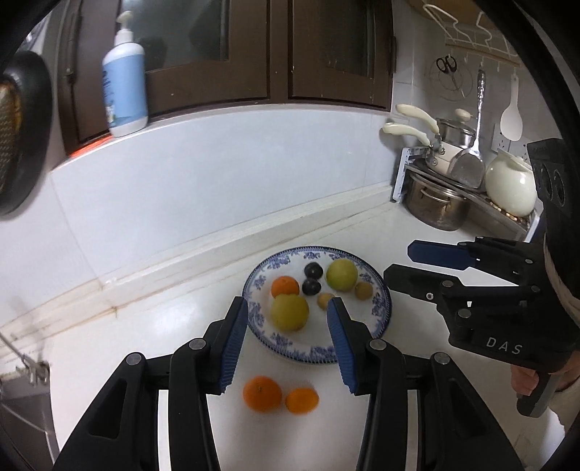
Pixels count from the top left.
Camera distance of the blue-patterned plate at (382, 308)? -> 28.7 centimetres
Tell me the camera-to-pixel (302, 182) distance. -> 40.0 centimetres
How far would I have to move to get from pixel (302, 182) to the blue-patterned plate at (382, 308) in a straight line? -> 25.8 centimetres
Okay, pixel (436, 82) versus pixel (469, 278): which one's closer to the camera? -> pixel (469, 278)
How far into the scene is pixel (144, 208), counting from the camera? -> 26.1 centimetres
